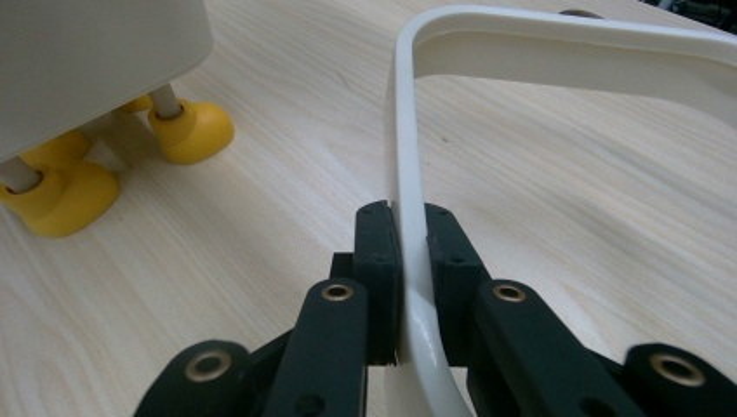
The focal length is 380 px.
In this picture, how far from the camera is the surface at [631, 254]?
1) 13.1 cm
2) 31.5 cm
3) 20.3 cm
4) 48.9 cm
3

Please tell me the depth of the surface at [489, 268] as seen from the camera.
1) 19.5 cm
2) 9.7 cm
1

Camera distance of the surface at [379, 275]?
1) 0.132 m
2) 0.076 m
2

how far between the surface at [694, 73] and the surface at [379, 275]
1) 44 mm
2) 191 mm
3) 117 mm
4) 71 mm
2

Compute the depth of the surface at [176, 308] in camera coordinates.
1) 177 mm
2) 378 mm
1

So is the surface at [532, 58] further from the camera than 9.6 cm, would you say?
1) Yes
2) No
1

